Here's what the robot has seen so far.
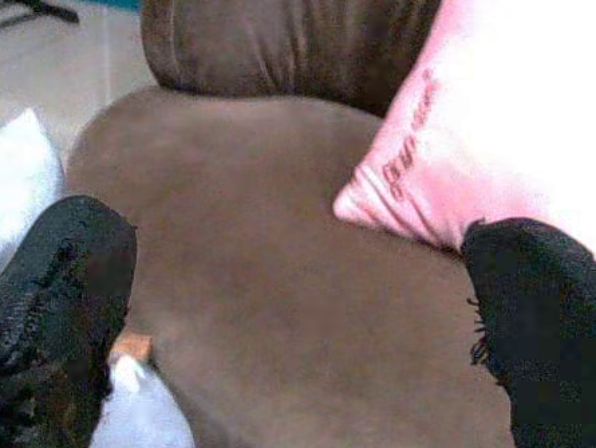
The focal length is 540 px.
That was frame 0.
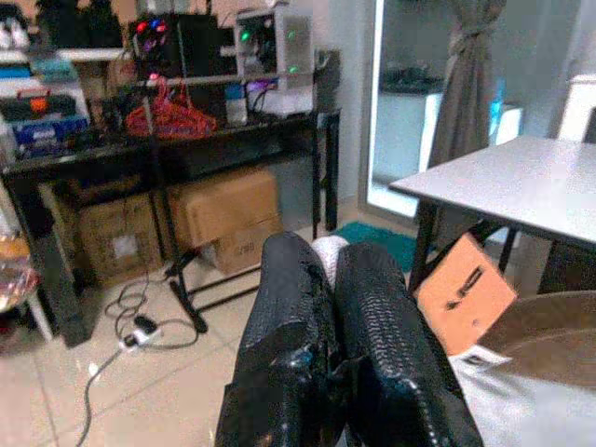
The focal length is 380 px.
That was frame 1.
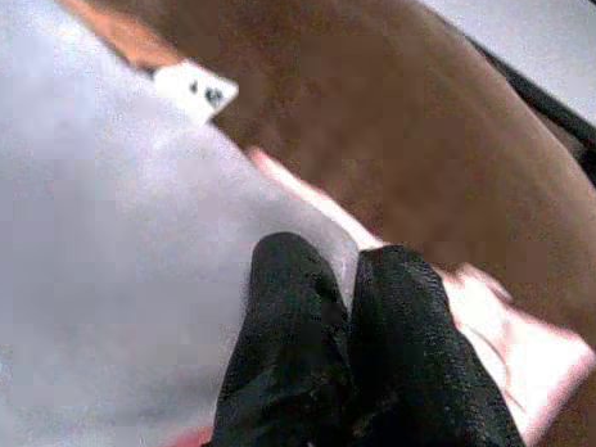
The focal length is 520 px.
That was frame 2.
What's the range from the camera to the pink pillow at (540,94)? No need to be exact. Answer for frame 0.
54 centimetres
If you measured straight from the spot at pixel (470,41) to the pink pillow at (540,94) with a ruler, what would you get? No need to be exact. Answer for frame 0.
10 centimetres
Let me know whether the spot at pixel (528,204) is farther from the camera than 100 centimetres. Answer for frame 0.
no
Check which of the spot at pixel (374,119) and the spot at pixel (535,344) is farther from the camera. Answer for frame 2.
the spot at pixel (374,119)
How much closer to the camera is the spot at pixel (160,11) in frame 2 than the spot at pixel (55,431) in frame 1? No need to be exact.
66 centimetres
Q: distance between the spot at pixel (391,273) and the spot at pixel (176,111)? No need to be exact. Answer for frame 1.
127 centimetres
